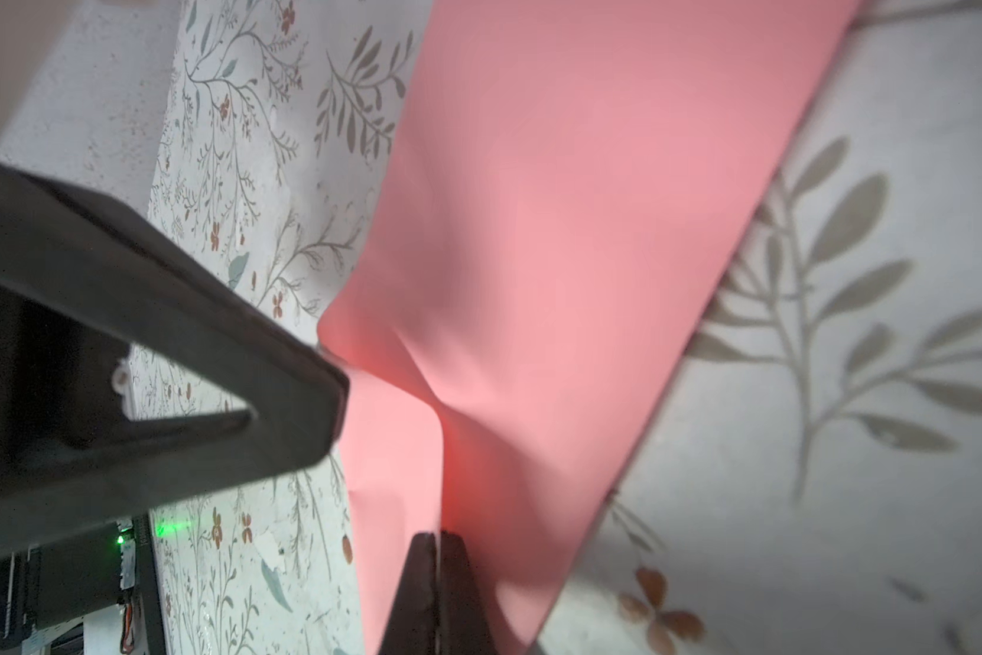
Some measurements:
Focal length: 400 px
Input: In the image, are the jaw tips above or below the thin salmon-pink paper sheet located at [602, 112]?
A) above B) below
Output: B)
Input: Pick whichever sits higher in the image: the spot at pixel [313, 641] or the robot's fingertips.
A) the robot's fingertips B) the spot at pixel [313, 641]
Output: A)
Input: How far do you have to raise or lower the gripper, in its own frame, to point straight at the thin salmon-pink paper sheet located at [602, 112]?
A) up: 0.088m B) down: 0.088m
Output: A)
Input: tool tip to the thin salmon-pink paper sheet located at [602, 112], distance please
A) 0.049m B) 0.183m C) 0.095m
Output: C)
